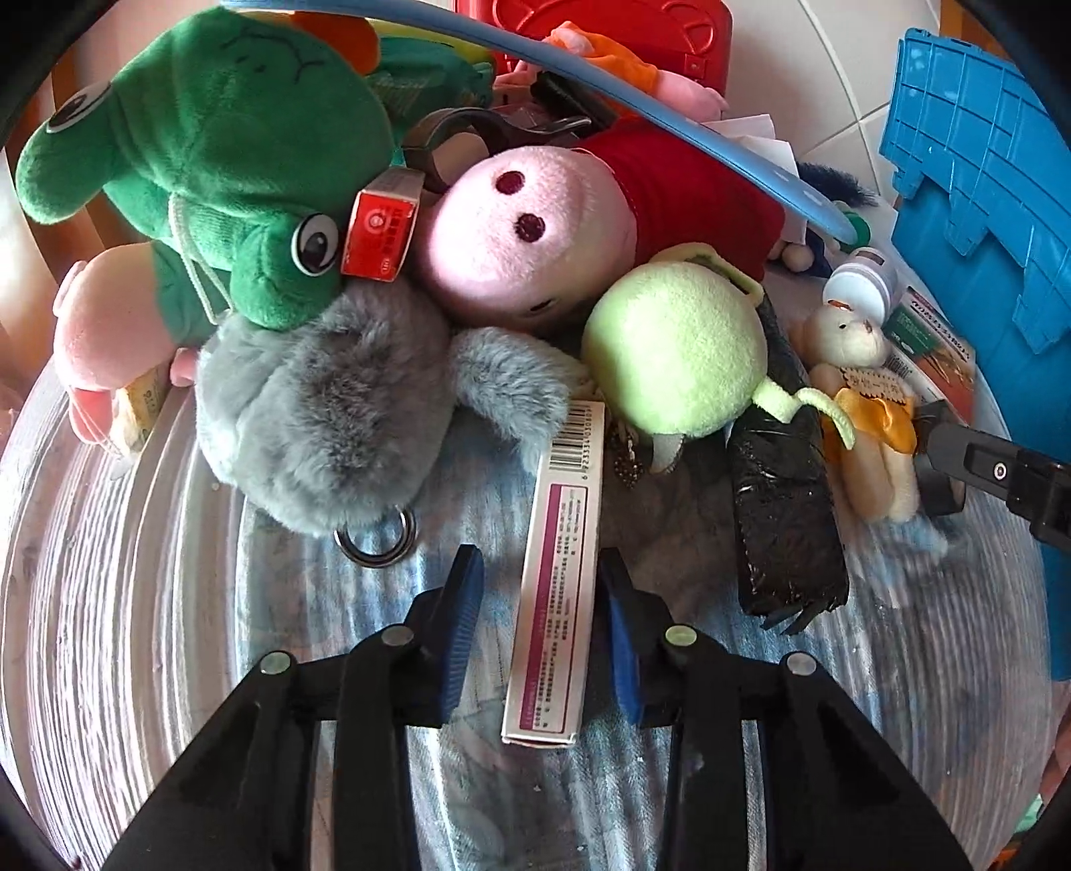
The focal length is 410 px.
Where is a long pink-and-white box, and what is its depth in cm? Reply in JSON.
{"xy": [559, 570], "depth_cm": 10.1}
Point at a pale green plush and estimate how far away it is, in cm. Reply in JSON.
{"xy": [677, 349], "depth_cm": 10.6}
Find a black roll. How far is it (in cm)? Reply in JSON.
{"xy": [783, 523], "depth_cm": 9.7}
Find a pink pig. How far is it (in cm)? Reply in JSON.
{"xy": [528, 234], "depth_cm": 9.2}
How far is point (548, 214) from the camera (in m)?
0.089
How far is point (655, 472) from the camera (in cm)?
13.3
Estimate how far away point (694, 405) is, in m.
0.109
